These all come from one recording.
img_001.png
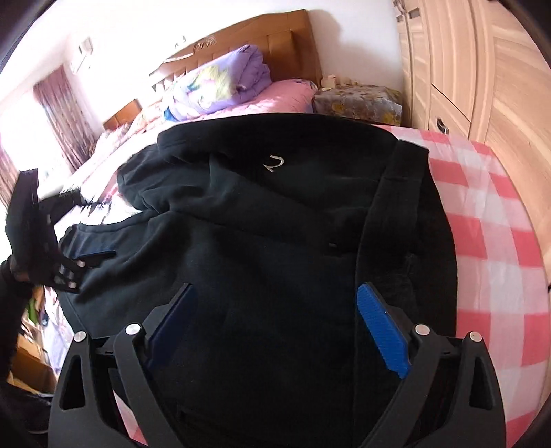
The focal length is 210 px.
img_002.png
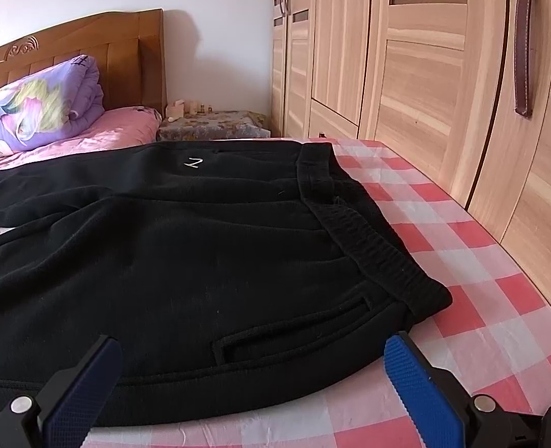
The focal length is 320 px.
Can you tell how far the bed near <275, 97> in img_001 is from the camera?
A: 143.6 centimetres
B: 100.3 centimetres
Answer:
B
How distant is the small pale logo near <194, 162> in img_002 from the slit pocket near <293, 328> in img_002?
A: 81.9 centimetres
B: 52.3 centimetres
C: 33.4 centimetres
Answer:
C
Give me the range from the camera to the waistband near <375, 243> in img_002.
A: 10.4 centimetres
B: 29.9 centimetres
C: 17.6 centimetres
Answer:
B
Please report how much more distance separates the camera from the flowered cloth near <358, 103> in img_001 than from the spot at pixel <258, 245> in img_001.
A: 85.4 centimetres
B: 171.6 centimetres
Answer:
A
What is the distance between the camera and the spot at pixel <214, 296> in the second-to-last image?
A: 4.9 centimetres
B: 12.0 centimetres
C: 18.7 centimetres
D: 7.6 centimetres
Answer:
C
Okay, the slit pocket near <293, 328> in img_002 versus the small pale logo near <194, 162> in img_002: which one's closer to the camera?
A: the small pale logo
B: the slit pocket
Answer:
B
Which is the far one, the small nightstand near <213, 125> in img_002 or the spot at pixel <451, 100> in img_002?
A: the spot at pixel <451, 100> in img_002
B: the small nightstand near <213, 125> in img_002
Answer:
B
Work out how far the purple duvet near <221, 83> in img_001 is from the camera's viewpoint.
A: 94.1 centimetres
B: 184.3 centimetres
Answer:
A
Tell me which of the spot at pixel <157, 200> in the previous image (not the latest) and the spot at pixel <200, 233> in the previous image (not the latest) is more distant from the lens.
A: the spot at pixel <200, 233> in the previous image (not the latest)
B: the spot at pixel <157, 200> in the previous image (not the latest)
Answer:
B
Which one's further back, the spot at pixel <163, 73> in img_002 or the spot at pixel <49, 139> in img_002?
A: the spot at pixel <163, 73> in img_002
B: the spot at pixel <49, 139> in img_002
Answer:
A
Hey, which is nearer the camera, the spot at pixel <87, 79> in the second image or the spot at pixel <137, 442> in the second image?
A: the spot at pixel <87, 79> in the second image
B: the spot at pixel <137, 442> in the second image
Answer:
B
